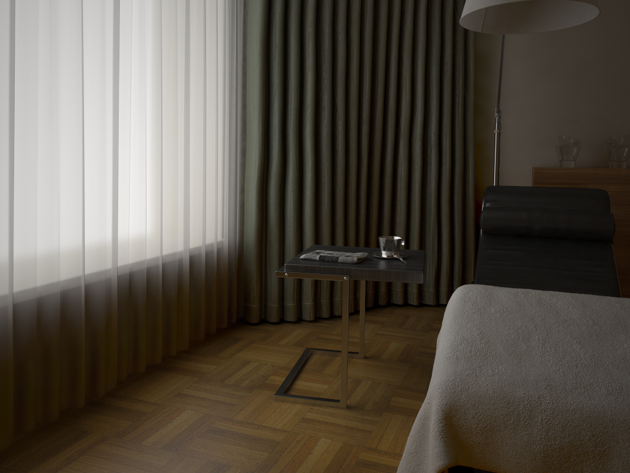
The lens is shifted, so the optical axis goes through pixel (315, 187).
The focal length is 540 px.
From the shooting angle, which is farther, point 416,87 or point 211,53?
point 416,87

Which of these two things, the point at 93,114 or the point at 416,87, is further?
the point at 416,87

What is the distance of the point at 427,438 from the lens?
1361 mm

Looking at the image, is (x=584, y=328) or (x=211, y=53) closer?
(x=584, y=328)

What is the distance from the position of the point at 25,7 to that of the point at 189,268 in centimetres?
127

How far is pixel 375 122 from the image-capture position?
3269mm

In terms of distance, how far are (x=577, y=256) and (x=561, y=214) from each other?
0.64 ft

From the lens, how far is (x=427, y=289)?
343 centimetres

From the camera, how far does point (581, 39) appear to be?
347cm

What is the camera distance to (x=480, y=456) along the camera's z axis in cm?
129

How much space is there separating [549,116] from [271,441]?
9.08ft

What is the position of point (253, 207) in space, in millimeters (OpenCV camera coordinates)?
(-332, 110, 2944)

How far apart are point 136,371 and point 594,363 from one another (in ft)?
5.52

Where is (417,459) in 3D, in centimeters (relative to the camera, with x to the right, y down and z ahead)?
(26, 68, 137)

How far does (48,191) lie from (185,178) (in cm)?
75

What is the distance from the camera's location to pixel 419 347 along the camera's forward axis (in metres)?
2.68

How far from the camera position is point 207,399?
2.06m

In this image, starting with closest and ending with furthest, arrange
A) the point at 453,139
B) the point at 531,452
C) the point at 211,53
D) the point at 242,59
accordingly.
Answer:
the point at 531,452 → the point at 211,53 → the point at 242,59 → the point at 453,139

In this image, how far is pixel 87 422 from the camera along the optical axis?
1.86 metres

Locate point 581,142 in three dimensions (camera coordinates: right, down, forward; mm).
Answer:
(1577, -266, 3214)

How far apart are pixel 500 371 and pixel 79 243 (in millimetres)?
1389

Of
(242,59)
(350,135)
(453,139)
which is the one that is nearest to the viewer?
(242,59)

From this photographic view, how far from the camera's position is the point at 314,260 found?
2.13 meters
